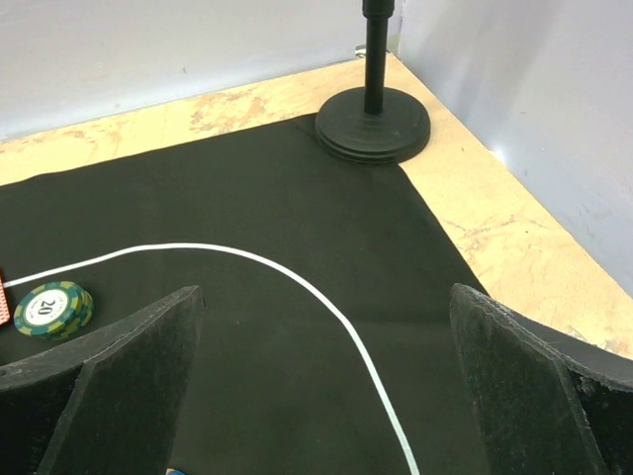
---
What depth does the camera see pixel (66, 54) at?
43 centimetres

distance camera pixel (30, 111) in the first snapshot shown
46 centimetres

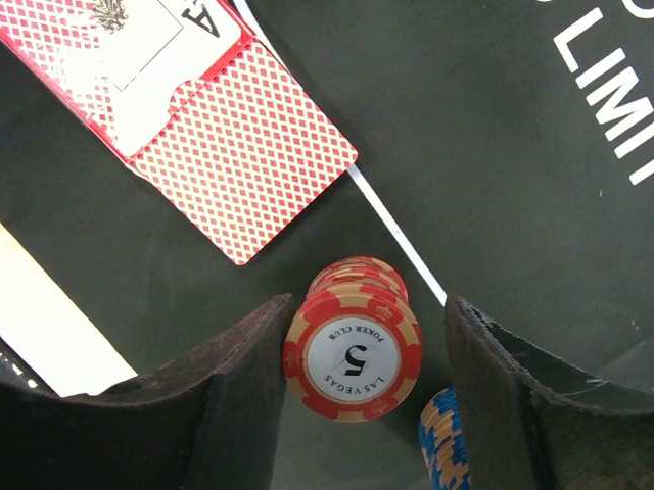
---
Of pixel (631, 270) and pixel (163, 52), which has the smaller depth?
Pixel (163, 52)

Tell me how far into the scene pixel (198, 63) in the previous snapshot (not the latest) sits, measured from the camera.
48 centimetres

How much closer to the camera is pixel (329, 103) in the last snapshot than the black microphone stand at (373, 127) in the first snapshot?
21 centimetres

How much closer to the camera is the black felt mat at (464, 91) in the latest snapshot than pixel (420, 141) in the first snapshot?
21 centimetres

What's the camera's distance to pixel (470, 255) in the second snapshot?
18 centimetres

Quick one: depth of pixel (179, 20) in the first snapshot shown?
44 centimetres

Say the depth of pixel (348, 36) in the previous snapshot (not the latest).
51 centimetres

